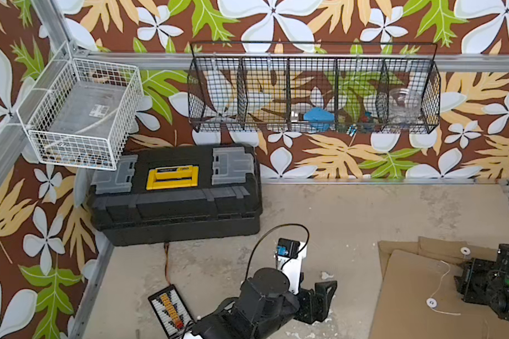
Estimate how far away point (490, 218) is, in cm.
114.9
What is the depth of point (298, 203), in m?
1.174
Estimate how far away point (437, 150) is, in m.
1.188
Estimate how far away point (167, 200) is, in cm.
96.6
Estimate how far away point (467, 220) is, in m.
1.145
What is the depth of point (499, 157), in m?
1.201
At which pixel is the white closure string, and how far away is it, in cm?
(432, 302), 96.5 cm
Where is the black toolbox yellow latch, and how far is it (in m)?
(171, 193), 0.977 m
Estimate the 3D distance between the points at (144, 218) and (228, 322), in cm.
47.6
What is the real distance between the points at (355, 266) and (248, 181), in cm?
34.9
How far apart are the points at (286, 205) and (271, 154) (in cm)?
16.5
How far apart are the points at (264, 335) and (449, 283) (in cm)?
56.2
